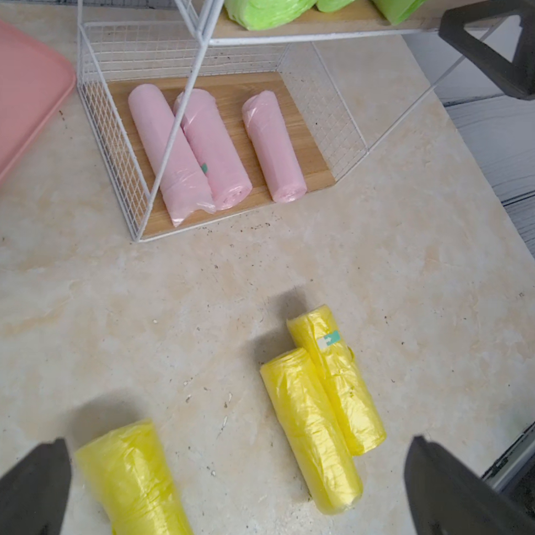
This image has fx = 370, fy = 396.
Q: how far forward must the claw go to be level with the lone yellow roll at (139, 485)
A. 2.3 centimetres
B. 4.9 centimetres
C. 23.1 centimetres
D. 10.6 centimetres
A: D
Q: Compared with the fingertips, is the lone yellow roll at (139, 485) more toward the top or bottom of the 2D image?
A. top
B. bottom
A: B
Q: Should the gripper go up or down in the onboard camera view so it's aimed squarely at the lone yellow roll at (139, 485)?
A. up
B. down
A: B
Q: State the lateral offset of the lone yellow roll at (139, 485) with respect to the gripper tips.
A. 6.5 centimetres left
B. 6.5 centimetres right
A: A
